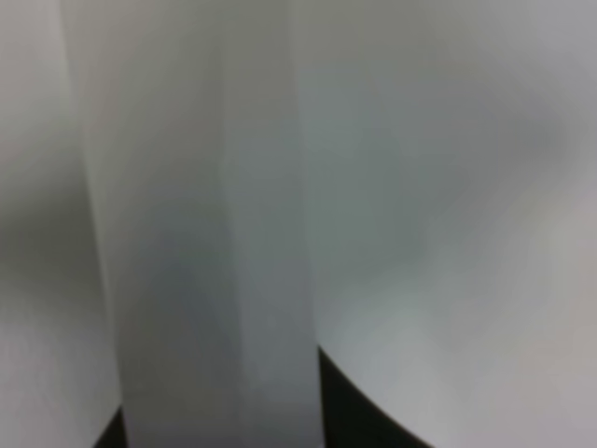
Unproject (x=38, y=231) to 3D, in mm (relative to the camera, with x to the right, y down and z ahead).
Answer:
(-69, 2, 150)

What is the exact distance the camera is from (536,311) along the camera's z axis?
171 mm

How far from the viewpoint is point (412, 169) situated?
163 millimetres

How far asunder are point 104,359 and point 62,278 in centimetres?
2.5

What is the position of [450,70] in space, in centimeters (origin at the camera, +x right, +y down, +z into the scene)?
(4.3, -4.4, 16.3)

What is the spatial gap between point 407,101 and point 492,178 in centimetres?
3.4

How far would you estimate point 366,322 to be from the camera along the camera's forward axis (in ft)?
0.541

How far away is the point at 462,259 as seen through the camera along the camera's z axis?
0.549ft

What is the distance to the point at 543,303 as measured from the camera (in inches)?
6.76

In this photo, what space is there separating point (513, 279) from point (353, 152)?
61 mm

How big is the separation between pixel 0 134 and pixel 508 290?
147mm

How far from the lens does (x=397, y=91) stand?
161mm

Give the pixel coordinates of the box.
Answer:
[215,261]

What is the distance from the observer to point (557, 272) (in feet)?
0.563

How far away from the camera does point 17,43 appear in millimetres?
147
